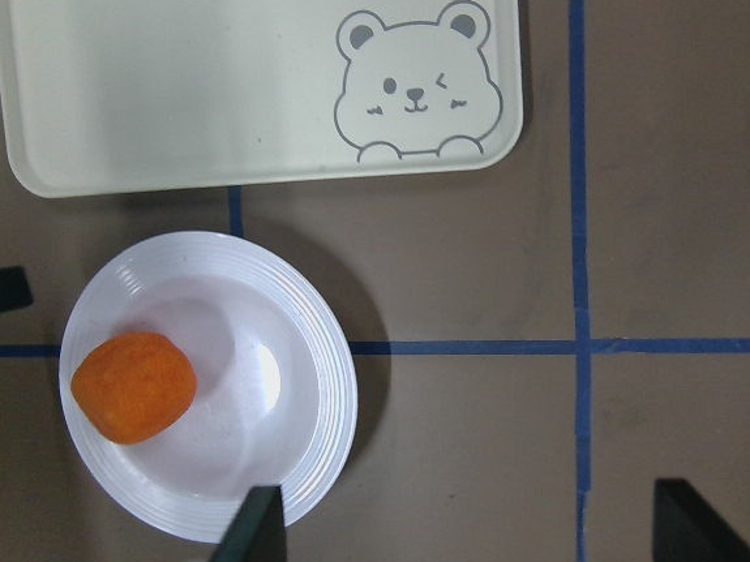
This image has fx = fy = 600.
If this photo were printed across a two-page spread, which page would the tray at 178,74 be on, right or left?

left

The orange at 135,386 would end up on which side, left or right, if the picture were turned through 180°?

right

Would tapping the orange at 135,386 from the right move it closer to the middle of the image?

no

